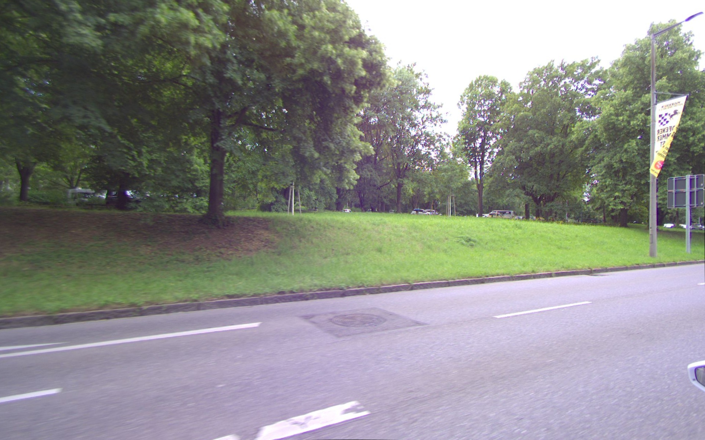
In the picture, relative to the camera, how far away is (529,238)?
728 inches

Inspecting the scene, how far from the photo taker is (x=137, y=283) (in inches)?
296

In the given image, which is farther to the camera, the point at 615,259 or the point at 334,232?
the point at 615,259

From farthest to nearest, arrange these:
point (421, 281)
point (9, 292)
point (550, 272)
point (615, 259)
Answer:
point (615, 259)
point (550, 272)
point (421, 281)
point (9, 292)

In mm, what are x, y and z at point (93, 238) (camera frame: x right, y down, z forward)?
(-7505, 447, 10383)

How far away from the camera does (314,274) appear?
9277mm

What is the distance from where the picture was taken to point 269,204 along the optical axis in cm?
3465

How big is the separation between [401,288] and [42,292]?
738 cm

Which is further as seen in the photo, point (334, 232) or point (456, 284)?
point (334, 232)

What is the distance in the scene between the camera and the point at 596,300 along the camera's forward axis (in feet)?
24.2

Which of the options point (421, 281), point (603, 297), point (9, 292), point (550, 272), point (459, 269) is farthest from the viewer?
point (550, 272)

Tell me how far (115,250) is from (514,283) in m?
11.1

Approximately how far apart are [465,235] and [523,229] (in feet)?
16.1

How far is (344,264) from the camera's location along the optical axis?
414 inches

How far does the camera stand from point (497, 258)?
44.0ft

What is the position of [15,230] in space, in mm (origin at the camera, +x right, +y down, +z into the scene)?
(-9357, 193, 9951)

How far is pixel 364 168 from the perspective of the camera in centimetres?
3925

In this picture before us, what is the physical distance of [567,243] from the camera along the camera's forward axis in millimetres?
18878

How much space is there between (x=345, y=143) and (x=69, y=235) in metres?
8.31

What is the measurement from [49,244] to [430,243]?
1232 cm

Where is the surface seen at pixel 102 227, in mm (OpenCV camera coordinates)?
(-7705, 157, 11010)

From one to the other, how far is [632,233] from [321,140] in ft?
81.0
